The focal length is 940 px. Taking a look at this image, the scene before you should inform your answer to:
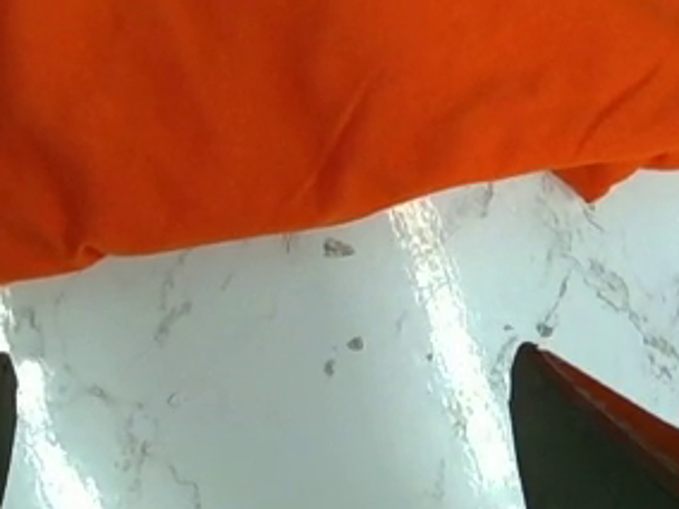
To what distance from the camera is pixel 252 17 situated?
304mm

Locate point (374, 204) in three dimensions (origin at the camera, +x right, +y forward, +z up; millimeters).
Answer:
(11, 308, 16)

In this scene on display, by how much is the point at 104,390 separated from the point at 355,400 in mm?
86

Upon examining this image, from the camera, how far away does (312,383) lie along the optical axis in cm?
32.5

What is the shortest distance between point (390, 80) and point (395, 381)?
10.4cm

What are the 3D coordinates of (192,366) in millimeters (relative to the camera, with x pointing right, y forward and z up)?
(-50, 314, -38)

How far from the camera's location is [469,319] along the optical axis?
33.8 centimetres

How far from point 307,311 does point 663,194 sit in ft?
0.46

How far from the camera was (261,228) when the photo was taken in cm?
30.3

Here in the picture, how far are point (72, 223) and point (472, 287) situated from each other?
141 millimetres

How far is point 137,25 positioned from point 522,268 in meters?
0.16

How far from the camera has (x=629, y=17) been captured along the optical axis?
0.34 m

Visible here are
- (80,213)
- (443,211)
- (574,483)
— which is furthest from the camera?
(443,211)

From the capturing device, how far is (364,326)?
1.076 feet

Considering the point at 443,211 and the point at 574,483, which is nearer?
the point at 574,483

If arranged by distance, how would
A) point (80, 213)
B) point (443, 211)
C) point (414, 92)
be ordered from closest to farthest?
point (80, 213)
point (414, 92)
point (443, 211)

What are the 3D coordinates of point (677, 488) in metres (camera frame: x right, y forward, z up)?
(0.032, 0.092, -0.022)

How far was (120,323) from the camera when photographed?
0.31m

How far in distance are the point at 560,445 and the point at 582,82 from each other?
220 mm

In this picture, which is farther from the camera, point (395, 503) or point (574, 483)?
point (395, 503)

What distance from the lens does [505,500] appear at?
34.5cm

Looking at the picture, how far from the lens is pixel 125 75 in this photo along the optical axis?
0.29m

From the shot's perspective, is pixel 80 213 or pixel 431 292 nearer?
pixel 80 213
